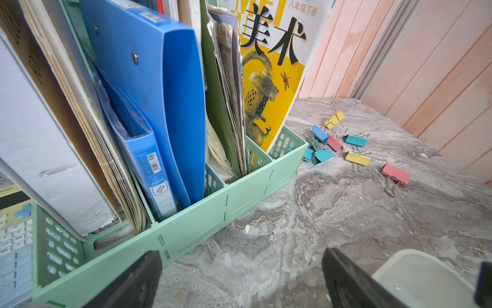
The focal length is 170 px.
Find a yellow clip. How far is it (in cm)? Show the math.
Position in the image: (354, 157)
Edges: (344, 154), (369, 162)
Apparent size = √((369 − 344)² + (162 − 154)²) = 26 px
Actual size ≈ 5.8 cm
Depth = focal length × actual size / apparent size = 170 × 5.8 / 26 = 37.9 cm
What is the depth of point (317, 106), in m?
0.585
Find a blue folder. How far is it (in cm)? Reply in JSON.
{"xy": [146, 46], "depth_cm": 10.3}
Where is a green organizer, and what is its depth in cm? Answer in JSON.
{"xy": [62, 285], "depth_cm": 12.4}
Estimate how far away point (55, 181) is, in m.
0.158
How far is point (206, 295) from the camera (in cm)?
19.7
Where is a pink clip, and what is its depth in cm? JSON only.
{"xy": [397, 174], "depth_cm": 37.9}
